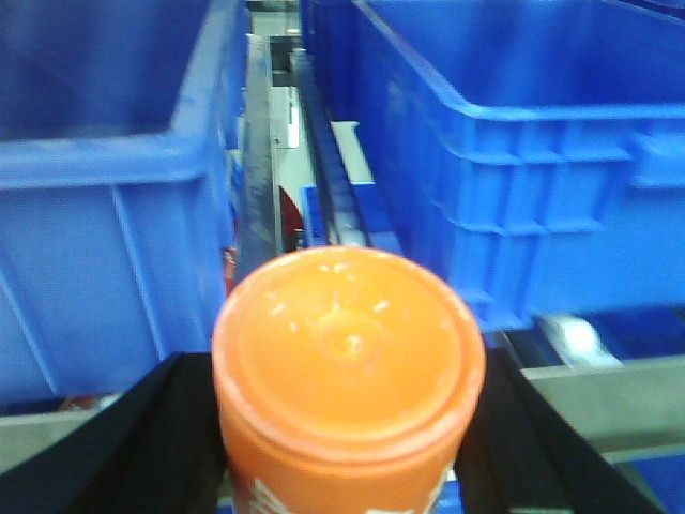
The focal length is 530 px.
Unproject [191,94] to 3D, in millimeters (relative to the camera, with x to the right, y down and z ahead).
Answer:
(-69, -69, 266)

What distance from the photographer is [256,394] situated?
0.259 feet

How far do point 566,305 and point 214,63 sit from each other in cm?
28.5

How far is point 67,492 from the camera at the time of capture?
0.063 m

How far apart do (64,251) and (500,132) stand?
0.760 feet

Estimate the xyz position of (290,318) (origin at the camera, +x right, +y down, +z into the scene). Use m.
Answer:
(-0.006, 0.015, 0.090)

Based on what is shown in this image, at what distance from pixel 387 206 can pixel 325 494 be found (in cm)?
47.0

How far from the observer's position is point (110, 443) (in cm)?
7.3

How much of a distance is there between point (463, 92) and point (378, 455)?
68.3 centimetres

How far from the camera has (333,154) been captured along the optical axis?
606 mm

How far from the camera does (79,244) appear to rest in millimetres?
246

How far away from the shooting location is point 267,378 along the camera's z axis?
0.081 metres

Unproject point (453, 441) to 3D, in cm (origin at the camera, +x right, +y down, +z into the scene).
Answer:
(1.9, 3.2, 8.0)

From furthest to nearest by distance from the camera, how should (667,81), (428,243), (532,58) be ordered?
(532,58)
(667,81)
(428,243)

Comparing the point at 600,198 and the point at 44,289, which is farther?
the point at 600,198

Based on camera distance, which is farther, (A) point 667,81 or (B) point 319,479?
(A) point 667,81

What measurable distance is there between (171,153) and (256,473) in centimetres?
16.5

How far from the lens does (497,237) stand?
1.104 feet

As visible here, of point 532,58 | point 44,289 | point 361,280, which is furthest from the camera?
point 532,58

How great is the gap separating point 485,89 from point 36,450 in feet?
2.060

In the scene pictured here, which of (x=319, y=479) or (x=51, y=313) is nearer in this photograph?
(x=319, y=479)

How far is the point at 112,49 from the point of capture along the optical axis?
0.595 m

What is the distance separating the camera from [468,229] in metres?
0.330
